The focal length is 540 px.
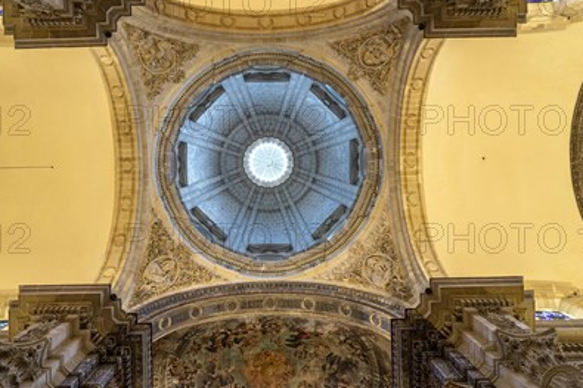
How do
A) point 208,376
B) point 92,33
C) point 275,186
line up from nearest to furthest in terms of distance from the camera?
point 92,33
point 208,376
point 275,186

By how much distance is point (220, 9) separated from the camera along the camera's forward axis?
14300mm

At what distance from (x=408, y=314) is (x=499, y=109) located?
6311 mm

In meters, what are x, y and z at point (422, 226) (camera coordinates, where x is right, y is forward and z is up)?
(3.55, 14.85, -0.86)

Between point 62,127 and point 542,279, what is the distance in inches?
530

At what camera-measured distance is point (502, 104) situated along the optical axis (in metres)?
14.6

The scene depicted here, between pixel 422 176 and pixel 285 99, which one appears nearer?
pixel 422 176

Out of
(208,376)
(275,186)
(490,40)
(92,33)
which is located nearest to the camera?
(92,33)

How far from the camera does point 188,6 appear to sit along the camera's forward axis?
550 inches

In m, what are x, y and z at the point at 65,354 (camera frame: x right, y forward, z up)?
(-4.01, 9.56, -2.84)

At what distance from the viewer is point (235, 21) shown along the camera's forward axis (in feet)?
47.3

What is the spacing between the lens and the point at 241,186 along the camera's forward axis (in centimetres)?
1948

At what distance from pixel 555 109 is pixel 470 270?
15.8ft

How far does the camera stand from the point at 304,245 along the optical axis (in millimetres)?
17373

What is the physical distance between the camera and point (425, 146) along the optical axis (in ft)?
48.7

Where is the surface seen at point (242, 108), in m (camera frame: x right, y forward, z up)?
(-1.69, 18.34, 2.96)

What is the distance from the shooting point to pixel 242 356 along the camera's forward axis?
16300mm

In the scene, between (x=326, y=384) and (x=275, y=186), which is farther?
(x=275, y=186)

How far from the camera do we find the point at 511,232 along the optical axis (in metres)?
15.0

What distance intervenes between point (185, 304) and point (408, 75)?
8465 mm

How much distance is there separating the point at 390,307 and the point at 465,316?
133 inches

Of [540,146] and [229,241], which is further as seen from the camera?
[229,241]

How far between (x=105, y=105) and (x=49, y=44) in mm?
4573
